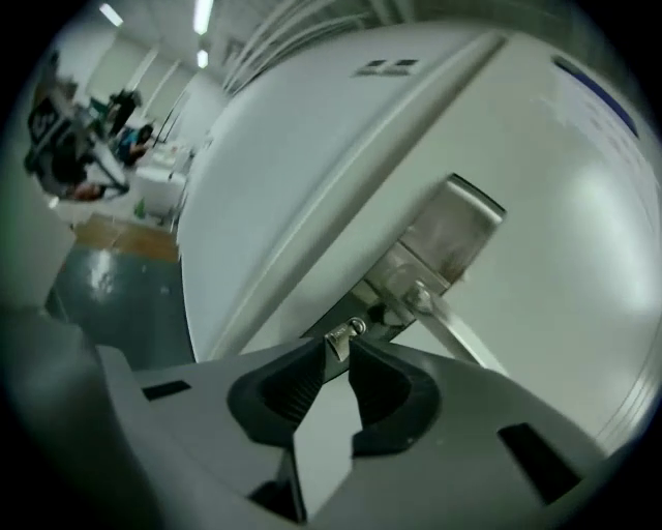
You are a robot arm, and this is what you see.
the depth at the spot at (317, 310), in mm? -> 184 millimeters.
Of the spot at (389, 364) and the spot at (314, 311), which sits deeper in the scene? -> The spot at (314, 311).
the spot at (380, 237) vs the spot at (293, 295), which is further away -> The spot at (293, 295).
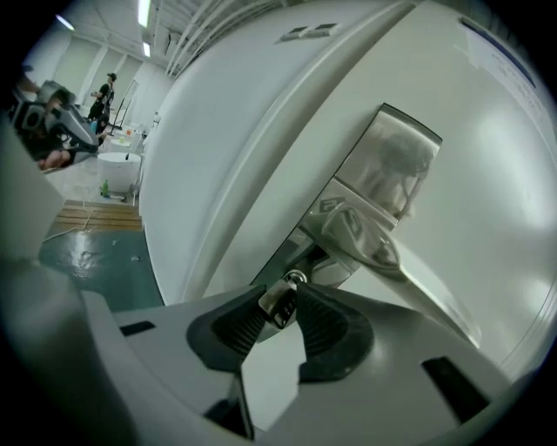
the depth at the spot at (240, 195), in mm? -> 217 millimeters.
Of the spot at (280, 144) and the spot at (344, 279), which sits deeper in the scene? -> The spot at (280, 144).
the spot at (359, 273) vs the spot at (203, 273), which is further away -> The spot at (203, 273).
